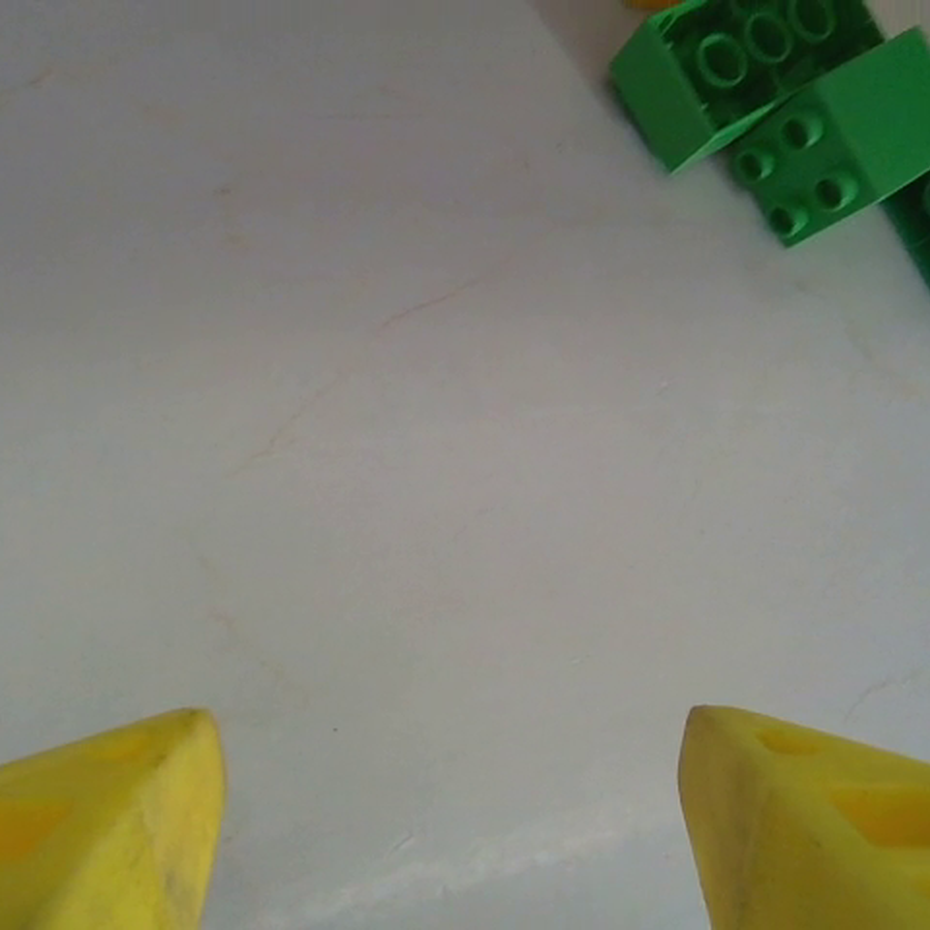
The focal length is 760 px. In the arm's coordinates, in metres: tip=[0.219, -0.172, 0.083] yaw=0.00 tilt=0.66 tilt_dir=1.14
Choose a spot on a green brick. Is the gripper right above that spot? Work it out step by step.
Green brick: at (884, 117)
Where the gripper would land: (348, 677)
Offset right in the image ~ 0.119 m
Offset up in the image ~ 0.126 m
Image right, in the arm's axes = (cos(yaw), sin(yaw)) = (cos(0.00), sin(0.00)) = (1.000, 0.000)
Image up, in the arm's axes = (-sin(yaw), cos(yaw)) = (0.000, 1.000)
Move = offset right * image right + offset up * image up = 0.119 * (1.000, 0.000) + 0.126 * (0.000, 1.000) = (0.119, 0.126) m
Target = tip + move = (0.219, -0.172) + (0.119, 0.126) = (0.338, -0.046) m
Distance to move = sqrt(0.119**2 + 0.126**2) = 0.173 m
Lined up (within 0.02 m)? 0.173 >= 0.02, so no
